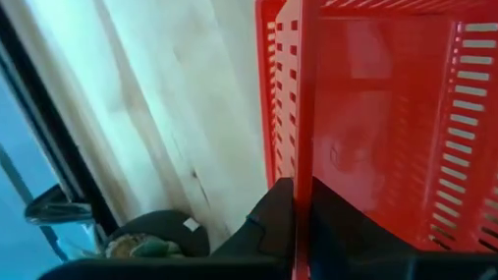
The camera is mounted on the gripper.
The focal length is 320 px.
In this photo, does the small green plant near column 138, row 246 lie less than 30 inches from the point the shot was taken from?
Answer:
yes
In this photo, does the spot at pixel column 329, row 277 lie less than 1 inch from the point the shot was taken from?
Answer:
no
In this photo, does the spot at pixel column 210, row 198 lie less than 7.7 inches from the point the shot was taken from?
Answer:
no
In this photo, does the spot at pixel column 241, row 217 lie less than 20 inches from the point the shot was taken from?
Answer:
yes
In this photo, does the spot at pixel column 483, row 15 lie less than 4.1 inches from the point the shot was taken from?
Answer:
no
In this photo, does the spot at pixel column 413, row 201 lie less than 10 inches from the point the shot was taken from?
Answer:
yes
